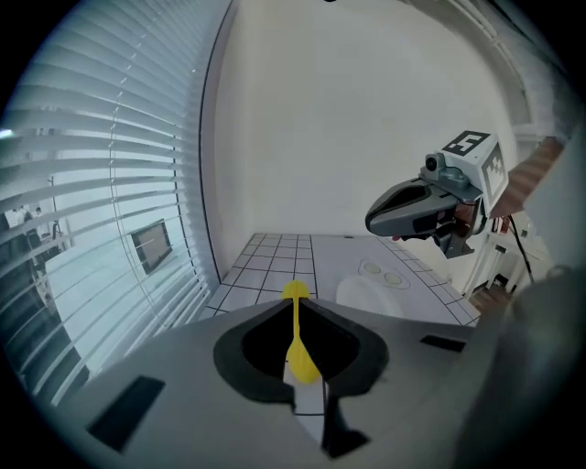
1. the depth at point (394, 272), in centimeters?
32.8
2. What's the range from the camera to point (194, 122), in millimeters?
185
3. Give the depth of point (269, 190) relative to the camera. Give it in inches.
20.3
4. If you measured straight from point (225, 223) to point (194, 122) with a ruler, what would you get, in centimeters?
23.2
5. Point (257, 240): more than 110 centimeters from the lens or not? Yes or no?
no
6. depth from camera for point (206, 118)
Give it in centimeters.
19.4
